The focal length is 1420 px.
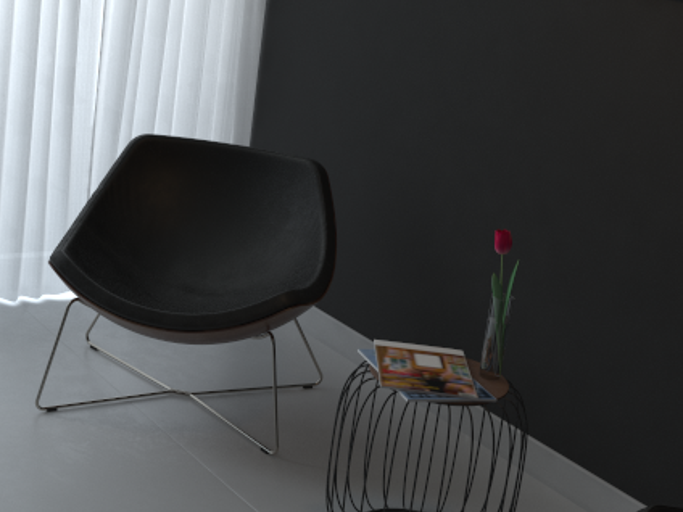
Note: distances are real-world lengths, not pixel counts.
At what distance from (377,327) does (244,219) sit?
0.57 metres

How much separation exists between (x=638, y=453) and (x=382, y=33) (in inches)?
60.2

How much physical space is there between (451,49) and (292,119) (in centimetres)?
86

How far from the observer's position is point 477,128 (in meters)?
4.08

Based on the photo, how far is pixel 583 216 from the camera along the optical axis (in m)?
3.77

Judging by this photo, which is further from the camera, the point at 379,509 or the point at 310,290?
the point at 310,290

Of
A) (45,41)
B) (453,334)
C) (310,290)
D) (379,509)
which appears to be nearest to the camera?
(379,509)

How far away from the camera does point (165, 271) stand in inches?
165

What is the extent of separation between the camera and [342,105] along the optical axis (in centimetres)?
462

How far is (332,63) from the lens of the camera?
4.65 meters

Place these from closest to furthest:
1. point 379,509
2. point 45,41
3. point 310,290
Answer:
point 379,509
point 310,290
point 45,41

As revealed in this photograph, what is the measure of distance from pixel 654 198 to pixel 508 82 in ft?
1.99

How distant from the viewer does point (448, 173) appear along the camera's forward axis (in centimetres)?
420

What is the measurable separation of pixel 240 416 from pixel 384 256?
2.42ft

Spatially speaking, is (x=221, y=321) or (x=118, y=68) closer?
(x=221, y=321)

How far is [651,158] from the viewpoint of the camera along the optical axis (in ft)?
11.7

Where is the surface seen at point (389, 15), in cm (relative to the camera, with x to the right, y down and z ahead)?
(14, -74, 439)

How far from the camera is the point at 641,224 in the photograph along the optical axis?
3.61 m

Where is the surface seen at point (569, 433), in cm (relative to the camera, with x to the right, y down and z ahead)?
(60, 47, 386)

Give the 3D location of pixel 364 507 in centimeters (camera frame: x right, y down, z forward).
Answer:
(6, 64, 363)

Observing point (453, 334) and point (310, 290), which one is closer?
point (310, 290)

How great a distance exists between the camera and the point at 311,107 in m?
4.76

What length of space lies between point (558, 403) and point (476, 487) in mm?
314
